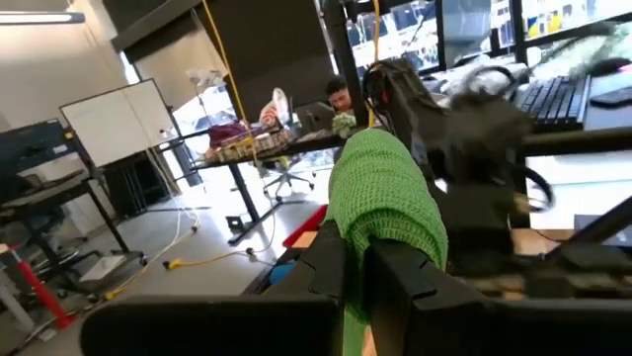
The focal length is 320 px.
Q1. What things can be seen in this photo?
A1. A green fabric item near the gripper, a whiteboard, desks, a keyboard, monitors, cables, an office chair and a person in the background.

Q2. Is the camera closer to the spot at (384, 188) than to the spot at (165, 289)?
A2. Yep.

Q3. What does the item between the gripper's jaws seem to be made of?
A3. Knitted or woven fabric

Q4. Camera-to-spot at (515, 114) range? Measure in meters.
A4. 0.28

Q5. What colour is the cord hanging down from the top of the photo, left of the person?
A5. Yellow

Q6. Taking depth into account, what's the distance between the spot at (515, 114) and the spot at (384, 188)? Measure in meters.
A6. 0.25

